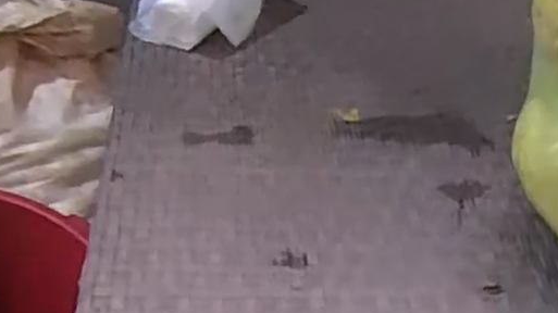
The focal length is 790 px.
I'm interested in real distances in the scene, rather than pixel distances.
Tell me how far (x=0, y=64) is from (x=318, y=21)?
2.335ft

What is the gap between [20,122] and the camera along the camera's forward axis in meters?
1.36

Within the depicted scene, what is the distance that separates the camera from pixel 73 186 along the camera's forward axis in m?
1.39

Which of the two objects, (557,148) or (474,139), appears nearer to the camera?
(557,148)

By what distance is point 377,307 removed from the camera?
483mm

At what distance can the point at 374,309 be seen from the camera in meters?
0.48

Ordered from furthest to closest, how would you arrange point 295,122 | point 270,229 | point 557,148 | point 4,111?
point 4,111, point 295,122, point 270,229, point 557,148

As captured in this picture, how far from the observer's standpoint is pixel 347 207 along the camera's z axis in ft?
1.81

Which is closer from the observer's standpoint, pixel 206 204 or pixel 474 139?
pixel 206 204

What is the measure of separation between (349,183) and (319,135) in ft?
0.19

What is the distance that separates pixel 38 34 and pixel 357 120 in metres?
0.82

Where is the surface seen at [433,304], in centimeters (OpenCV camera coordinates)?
(9.4, 9.0, 48.4)

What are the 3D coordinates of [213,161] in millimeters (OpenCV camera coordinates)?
(-48, 3, 578)

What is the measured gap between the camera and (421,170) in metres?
0.59

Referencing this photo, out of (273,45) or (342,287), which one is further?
(273,45)

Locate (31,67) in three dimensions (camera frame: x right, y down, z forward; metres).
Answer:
(-0.414, -0.148, 1.317)

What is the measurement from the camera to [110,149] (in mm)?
579

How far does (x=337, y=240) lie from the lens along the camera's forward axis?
52.5 cm

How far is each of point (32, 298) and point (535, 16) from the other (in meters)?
0.55

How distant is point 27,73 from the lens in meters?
1.33

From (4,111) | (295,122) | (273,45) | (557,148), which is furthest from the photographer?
(4,111)

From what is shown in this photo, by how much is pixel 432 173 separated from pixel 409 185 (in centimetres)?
2.6

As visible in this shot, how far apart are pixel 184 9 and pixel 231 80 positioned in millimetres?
80
